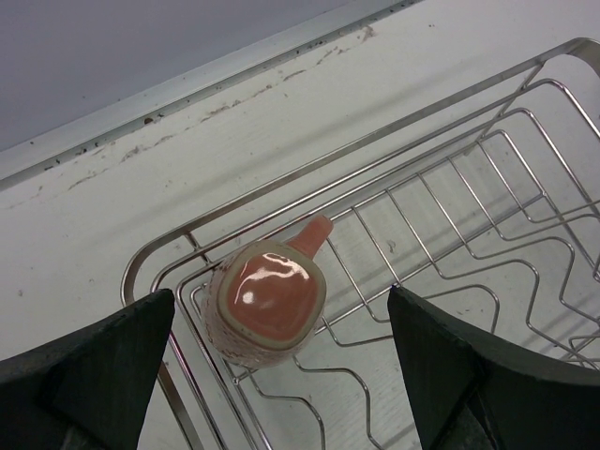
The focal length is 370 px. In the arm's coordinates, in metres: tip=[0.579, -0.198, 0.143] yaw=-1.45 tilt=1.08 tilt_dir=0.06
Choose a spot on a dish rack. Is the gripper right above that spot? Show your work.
Dish rack: at (475, 216)
Going straight down, the gripper lands at: (284, 289)
Error right in the image ≈ 0.168 m
Error up in the image ≈ 0.069 m
Image right, in the arm's axes = (cos(yaw), sin(yaw)) = (cos(-1.45), sin(-1.45)) = (0.121, -0.993)
Image up, in the arm's axes = (-sin(yaw), cos(yaw)) = (0.993, 0.121)
Move = error right · image right + error up · image up = 0.168 · (0.121, -0.993) + 0.069 · (0.993, 0.121) = (0.089, -0.158) m
New position = tip + move = (0.579, -0.198) + (0.089, -0.158) = (0.668, -0.356) m
Length of the move = √(0.089² + (-0.158)²) = 0.181 m
Lined up (within 0.02 m)? 0.181 ≥ 0.02, so no
